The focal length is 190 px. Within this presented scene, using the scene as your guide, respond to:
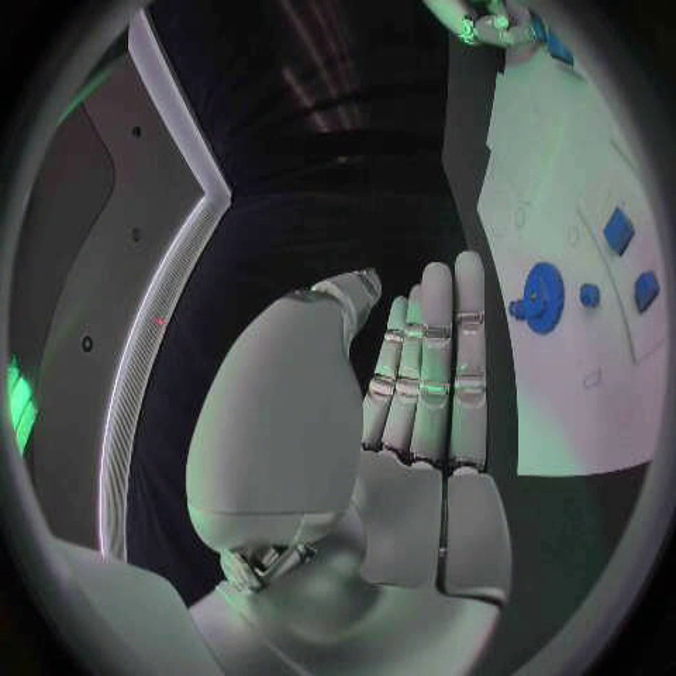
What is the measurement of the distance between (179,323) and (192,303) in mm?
138

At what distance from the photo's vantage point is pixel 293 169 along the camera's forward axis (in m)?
1.061

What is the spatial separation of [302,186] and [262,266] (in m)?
0.497

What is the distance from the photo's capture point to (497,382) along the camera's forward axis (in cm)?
25.4

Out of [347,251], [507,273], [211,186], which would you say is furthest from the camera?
[211,186]

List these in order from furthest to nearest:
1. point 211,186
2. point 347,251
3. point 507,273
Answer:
point 211,186 > point 347,251 > point 507,273

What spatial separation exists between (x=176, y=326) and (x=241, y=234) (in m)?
0.628

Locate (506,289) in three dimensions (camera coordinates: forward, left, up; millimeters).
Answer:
(215, -241, 57)

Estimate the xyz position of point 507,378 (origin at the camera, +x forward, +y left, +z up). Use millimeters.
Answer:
(225, -254, -48)

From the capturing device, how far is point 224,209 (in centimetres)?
123.3

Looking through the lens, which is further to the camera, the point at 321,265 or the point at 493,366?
the point at 321,265

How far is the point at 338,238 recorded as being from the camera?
2.588 ft

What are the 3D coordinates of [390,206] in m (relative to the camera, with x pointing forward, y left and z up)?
(0.768, -0.224, 0.475)

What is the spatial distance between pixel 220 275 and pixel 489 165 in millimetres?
1206

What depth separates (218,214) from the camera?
1.203 meters

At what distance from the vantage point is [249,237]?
38.95 inches

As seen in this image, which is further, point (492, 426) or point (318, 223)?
point (318, 223)

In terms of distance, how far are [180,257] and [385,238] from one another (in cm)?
133.7

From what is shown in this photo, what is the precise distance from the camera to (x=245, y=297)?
0.836 metres

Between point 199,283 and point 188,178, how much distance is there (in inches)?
28.88

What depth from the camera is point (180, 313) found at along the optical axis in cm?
98.1

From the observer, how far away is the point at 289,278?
0.794m
